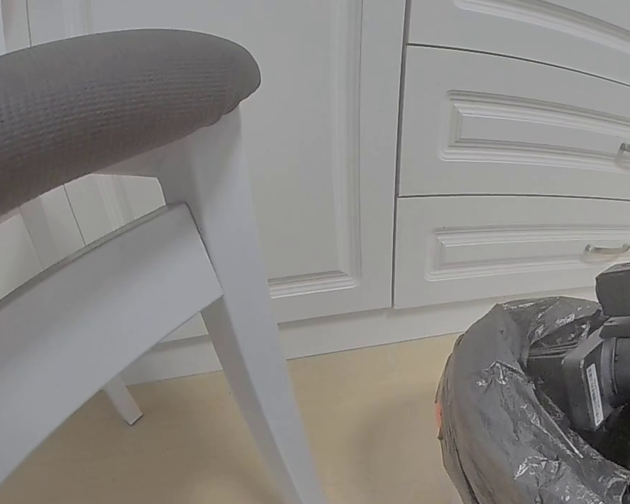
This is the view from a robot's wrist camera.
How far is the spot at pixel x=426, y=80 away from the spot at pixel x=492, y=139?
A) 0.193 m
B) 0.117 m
B) 0.117 m
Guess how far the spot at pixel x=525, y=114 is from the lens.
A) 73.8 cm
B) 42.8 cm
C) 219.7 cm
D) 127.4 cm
B) 42.8 cm
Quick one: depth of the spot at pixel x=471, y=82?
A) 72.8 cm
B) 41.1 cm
B) 41.1 cm
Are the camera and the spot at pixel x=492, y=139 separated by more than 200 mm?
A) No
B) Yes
B) Yes
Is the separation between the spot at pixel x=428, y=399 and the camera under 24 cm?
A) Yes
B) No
B) No
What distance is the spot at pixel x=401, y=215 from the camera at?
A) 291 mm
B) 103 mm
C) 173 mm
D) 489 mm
D) 489 mm
